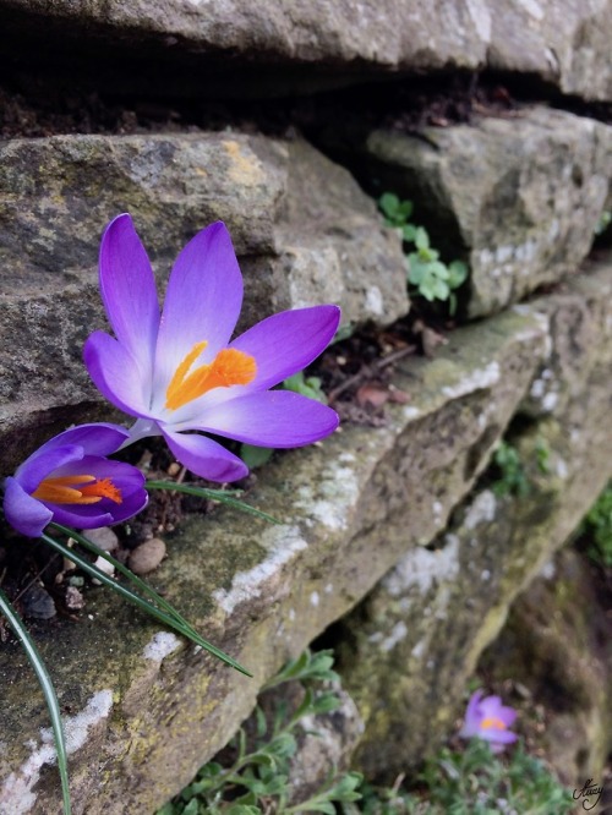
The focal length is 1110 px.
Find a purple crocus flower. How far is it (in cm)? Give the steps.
Pixel: (202, 354)
Opposite edges: (102, 261), (300, 444)
Span in the image = √((300 - 102)² + (444 - 261)²) = 270 px
True span ≈ 5.8 cm
Depth = focal length × true span / span in the image = 1110 × 5.8 / 270 = 23.8 cm
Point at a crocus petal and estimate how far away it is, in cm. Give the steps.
Pixel: (198, 301)
Opposite edges: (164, 392), (224, 225)
Span in the image = √((224 - 164)² + (392 - 225)²) = 177 px
True span ≈ 3.9 cm
Depth = focal length × true span / span in the image = 1110 × 3.9 / 177 = 24.5 cm
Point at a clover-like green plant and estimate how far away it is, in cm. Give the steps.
Pixel: (424, 256)
Opposite edges: (384, 193), (455, 311)
Span in the image = √((455 - 384)² + (311 - 193)²) = 138 px
True span ≈ 4.7 cm
Depth = focal length × true span / span in the image = 1110 × 4.7 / 138 = 37.8 cm
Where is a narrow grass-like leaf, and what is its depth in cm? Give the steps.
Pixel: (143, 603)
Opposite edges: (43, 535), (251, 674)
Span in the image = √((251 - 43)² + (674 - 535)²) = 250 px
True span ≈ 5.5 cm
Depth = focal length × true span / span in the image = 1110 × 5.5 / 250 = 24.4 cm
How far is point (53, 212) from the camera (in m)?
0.26
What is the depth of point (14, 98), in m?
0.27
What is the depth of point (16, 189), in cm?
25.1
